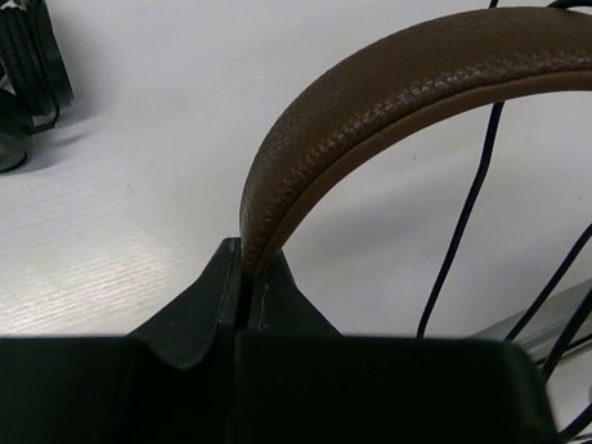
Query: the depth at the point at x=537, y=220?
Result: 397 millimetres
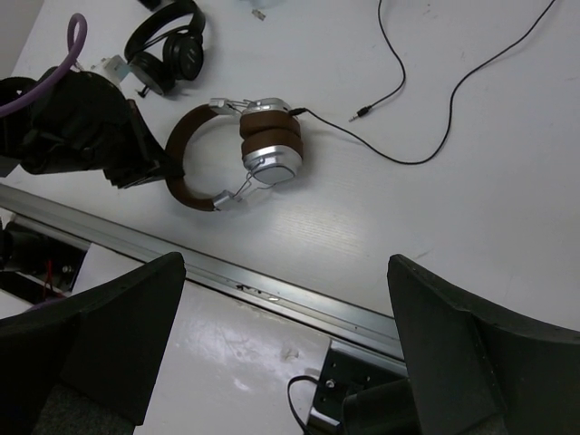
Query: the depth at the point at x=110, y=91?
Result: 341 millimetres
